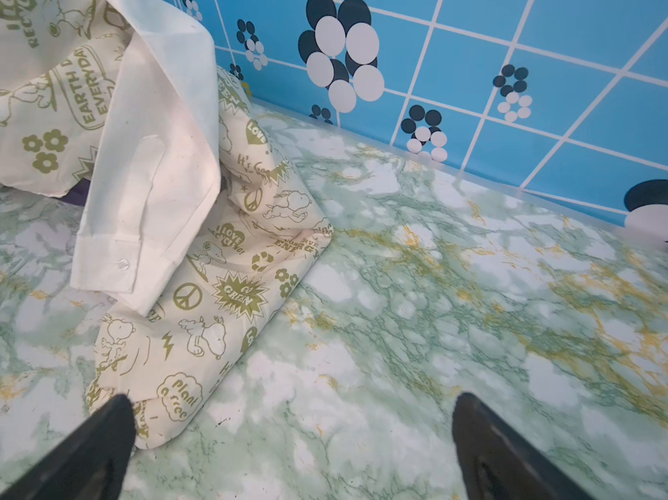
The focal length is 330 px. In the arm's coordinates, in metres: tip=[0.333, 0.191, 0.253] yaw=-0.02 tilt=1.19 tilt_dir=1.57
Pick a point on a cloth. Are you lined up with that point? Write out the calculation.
Cloth: pixel (169, 352)
Spot straight below the gripper: (301, 490)
Offset right in the image ≈ -0.122 m
Offset up in the image ≈ 0.097 m
Image right, in the arm's axes = (cos(yaw), sin(yaw)) = (cos(-0.02), sin(-0.02)) = (1.000, -0.020)
Image up, in the arm's axes = (-sin(yaw), cos(yaw)) = (0.020, 1.000)
Move = offset right × image right + offset up × image up = -0.122 × (1.000, -0.020) + 0.097 × (0.020, 1.000) = (-0.120, 0.099) m
Target = tip + move = (0.333, 0.191) + (-0.120, 0.099) = (0.213, 0.290) m
Length of the move = √((-0.120)² + 0.099²) = 0.156 m
Lined up (within 0.02 m)? 0.156 ≥ 0.02, so no
